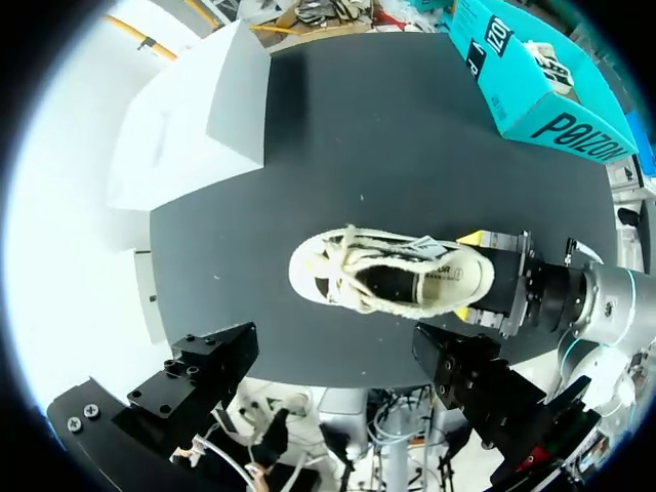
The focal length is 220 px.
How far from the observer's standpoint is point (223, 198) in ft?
1.126

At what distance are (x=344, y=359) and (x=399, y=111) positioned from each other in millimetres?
397

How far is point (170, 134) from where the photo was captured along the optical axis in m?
0.198

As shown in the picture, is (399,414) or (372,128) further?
(399,414)

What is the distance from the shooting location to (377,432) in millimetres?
750

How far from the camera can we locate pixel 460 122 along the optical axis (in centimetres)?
25.4

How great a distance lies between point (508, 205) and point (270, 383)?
1.497 m

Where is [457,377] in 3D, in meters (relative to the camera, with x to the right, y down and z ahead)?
(0.045, 0.046, 0.059)

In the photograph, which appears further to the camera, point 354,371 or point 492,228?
point 354,371

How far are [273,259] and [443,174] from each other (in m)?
0.285

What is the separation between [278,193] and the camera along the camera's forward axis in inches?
12.62

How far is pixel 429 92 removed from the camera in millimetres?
260

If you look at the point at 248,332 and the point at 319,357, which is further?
the point at 319,357

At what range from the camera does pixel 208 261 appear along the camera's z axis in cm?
35.8

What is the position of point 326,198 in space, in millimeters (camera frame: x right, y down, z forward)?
(-10, -76, 305)

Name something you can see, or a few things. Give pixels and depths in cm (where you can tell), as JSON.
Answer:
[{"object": "teal shoebox", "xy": [533, 92]}, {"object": "white box", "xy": [196, 113], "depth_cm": 18.8}, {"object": "shoe", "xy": [391, 277], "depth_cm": 23.2}]

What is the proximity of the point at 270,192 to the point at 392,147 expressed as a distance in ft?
0.652

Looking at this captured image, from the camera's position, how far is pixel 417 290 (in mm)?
222
